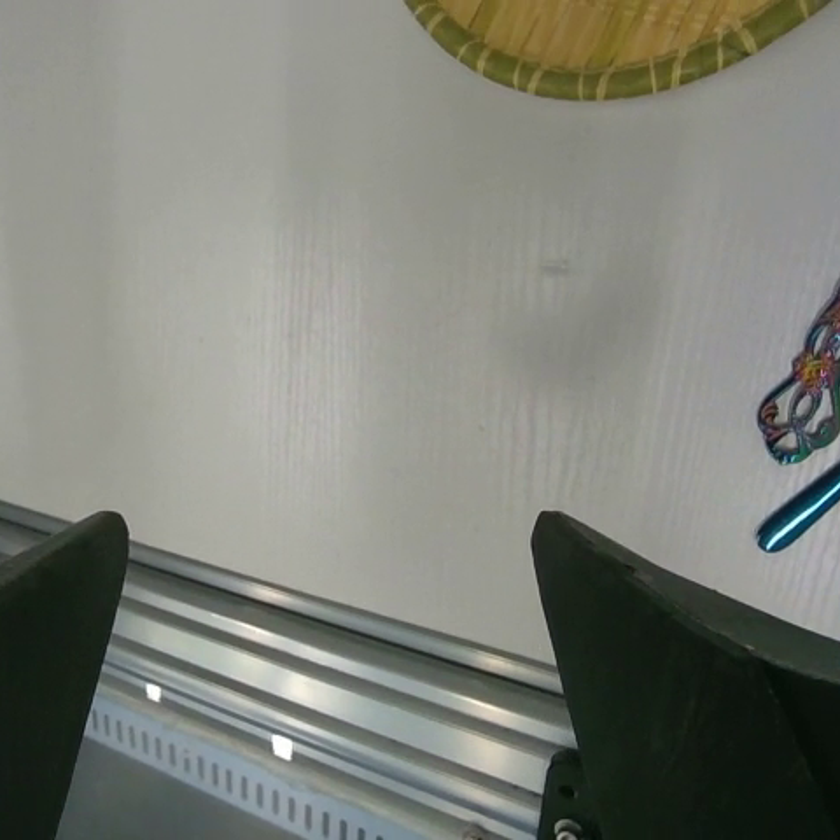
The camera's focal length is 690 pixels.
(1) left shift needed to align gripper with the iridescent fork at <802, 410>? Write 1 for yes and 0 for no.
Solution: 0
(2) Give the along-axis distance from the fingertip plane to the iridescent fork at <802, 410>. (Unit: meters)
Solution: 0.08 m
